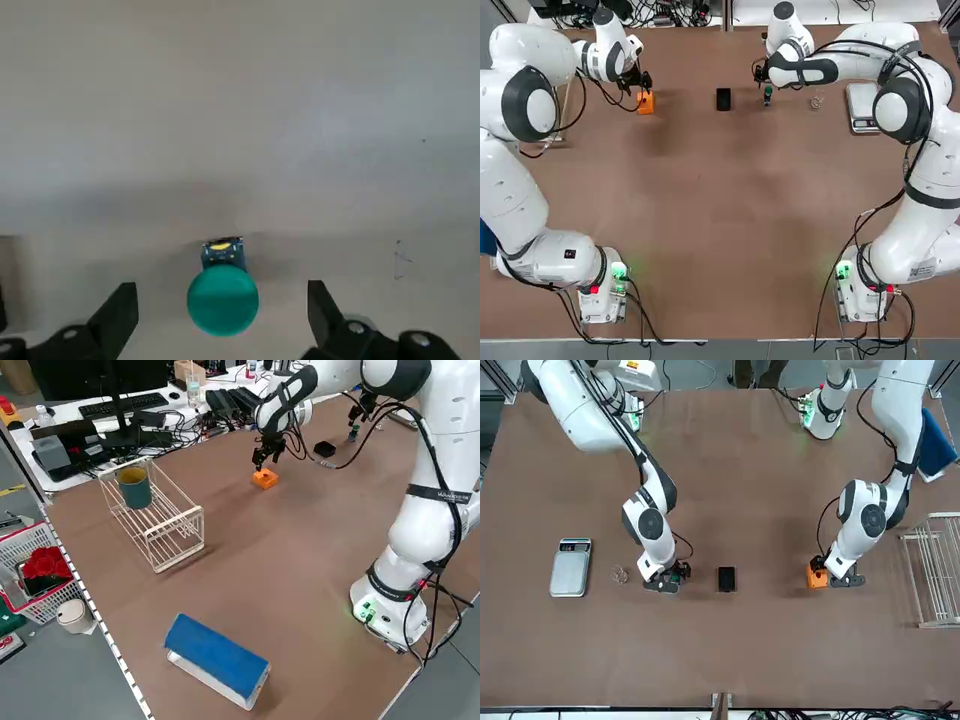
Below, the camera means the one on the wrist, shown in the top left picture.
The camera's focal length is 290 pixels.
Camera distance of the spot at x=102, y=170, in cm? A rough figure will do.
22 centimeters
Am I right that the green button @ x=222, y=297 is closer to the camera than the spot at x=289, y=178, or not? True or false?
true
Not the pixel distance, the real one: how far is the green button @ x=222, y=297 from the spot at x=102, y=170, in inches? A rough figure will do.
5 inches
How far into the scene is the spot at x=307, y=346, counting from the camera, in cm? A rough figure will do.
23 centimeters
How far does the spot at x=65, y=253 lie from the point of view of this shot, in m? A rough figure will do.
0.23 meters
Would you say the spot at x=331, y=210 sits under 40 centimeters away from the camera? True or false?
true
